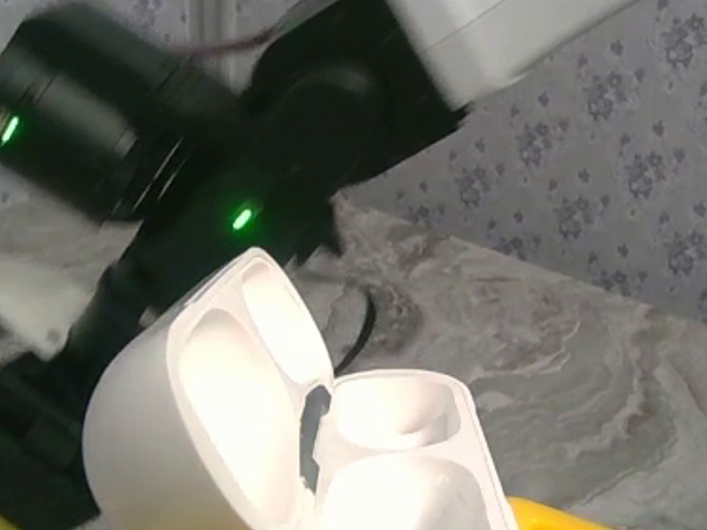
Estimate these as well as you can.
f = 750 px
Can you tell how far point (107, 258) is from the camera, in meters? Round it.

Close to 0.66 meters.

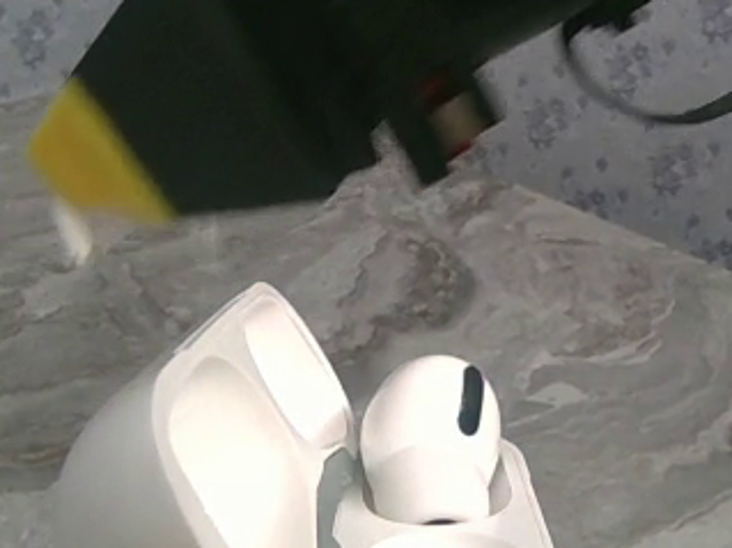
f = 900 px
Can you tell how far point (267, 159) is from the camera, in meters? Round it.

Close to 0.19 meters.

